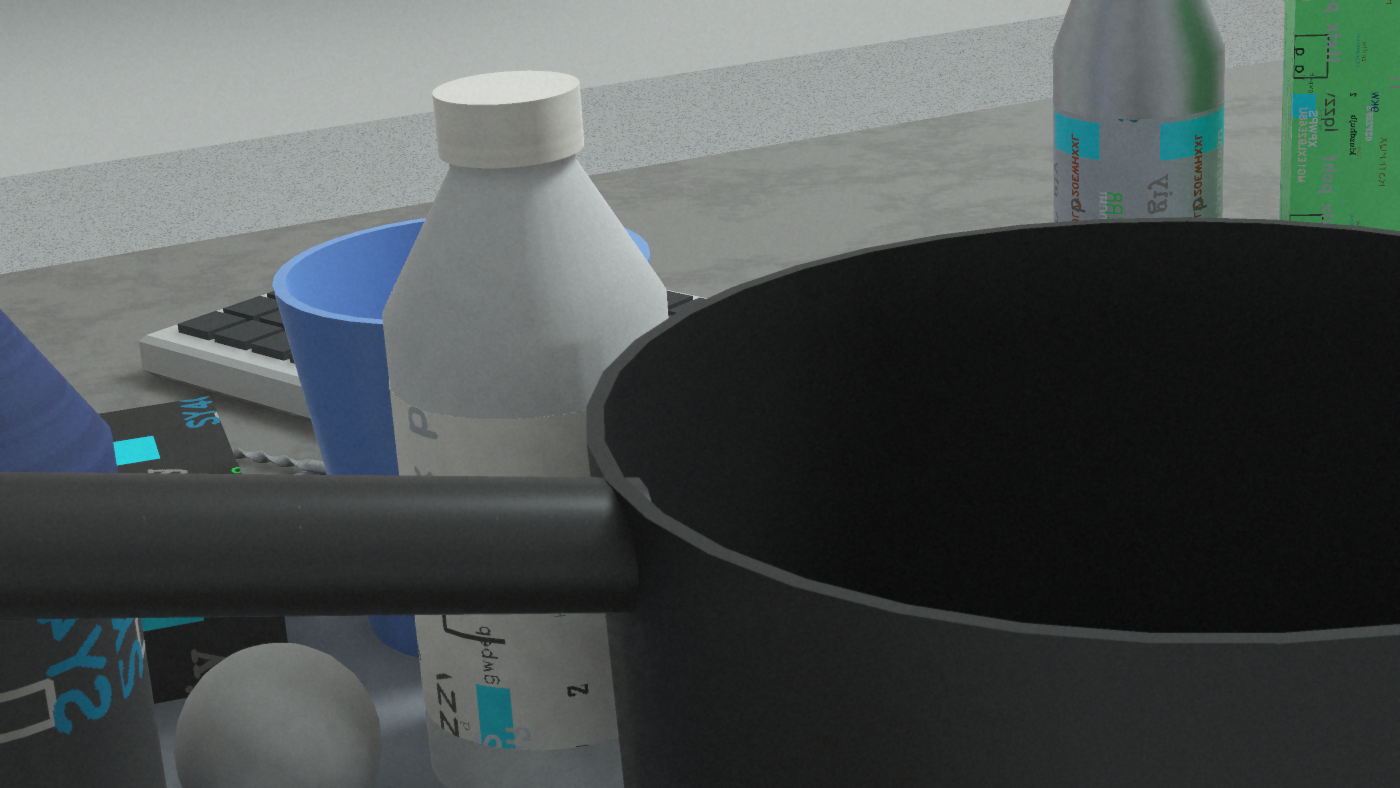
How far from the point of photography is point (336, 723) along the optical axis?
487mm

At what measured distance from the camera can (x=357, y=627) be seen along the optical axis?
0.604m

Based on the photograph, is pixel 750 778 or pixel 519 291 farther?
pixel 519 291

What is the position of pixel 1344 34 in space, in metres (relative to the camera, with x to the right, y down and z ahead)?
(0.174, -0.097, 0.647)

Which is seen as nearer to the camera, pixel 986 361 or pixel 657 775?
pixel 657 775

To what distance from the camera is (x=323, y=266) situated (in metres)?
0.600

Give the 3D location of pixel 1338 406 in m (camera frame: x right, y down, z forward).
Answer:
(0.132, 0.003, 0.496)

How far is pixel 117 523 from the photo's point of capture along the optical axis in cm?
34.9

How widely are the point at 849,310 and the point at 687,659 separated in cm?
14.0

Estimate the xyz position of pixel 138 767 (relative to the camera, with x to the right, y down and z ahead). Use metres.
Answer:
(-0.103, 0.069, 0.441)

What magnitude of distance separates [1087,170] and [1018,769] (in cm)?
38.2

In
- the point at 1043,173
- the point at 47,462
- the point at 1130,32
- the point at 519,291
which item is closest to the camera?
the point at 47,462

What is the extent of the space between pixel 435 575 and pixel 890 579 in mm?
169

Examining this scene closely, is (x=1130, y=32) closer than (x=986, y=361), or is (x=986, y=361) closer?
(x=986, y=361)

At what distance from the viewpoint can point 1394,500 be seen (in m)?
0.494

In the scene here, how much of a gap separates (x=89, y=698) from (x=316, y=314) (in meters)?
0.144

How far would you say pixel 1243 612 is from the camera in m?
0.519

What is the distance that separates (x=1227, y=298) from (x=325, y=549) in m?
0.221

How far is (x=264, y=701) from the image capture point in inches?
19.04

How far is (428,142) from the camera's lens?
502.5cm

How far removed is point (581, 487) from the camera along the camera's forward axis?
1.235 feet

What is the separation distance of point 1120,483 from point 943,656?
197mm

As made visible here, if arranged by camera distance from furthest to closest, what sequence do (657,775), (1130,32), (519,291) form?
1. (1130,32)
2. (519,291)
3. (657,775)
